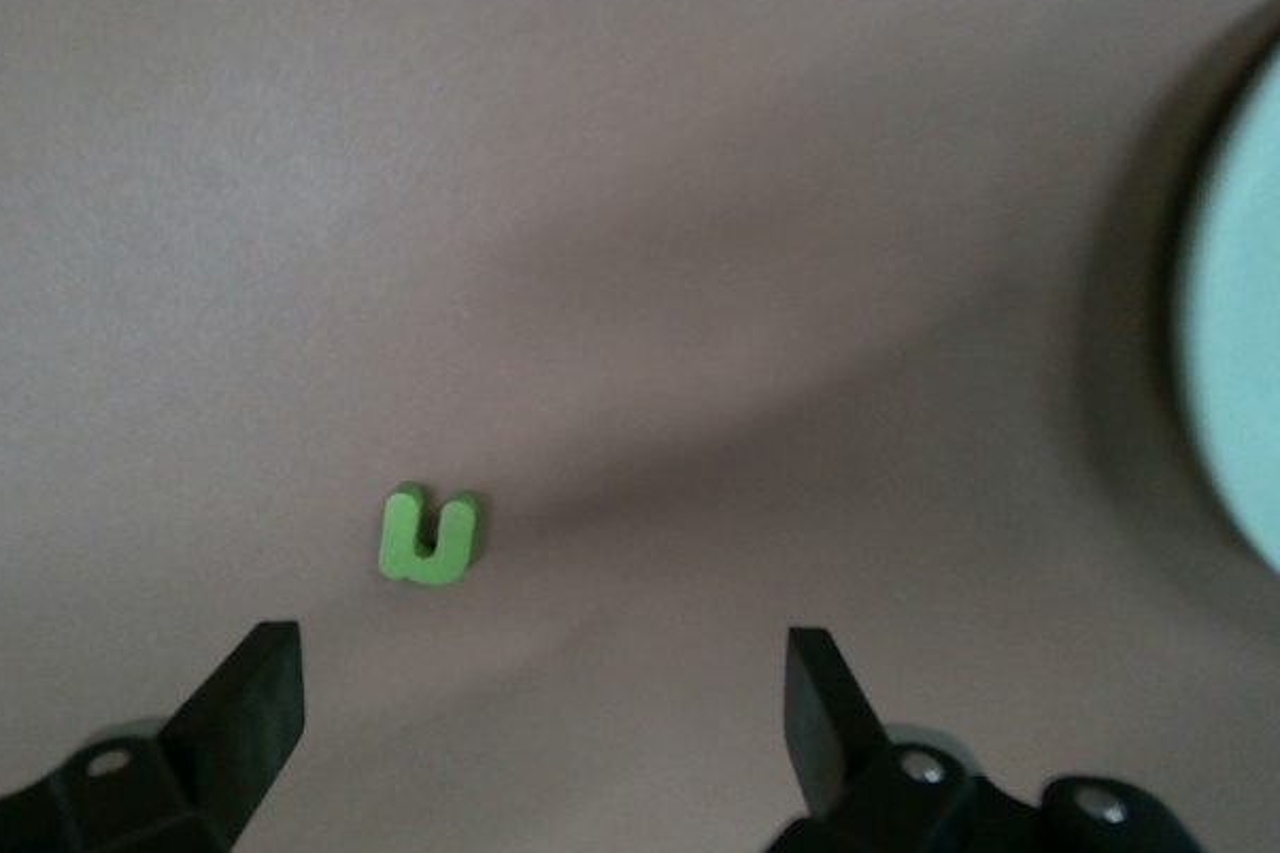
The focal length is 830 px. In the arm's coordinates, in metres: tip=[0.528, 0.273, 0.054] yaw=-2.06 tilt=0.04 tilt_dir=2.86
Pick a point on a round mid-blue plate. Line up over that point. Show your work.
Round mid-blue plate: at (1230, 245)
Going straight down, the gripper lands at: (561, 533)
Error right in the picture ≈ 0.169 m
Error up in the picture ≈ 0.075 m
Picture right, in the arm's axes = (cos(yaw), sin(yaw)) = (cos(-2.06), sin(-2.06)) = (-0.470, -0.883)
Picture up, in the arm's axes = (-sin(yaw), cos(yaw)) = (0.883, -0.470)
Move = error right × picture right + error up × picture up = 0.169 × (-0.470, -0.883) + 0.075 × (0.883, -0.470) = (-0.013, -0.184) m
Goal = tip + move = (0.528, 0.273) + (-0.013, -0.184) = (0.515, 0.089) m
Length of the move = √((-0.013)² + (-0.184)²) = 0.184 m
Lined up already (within 0.02 m)? 0.184 ≥ 0.02, so no
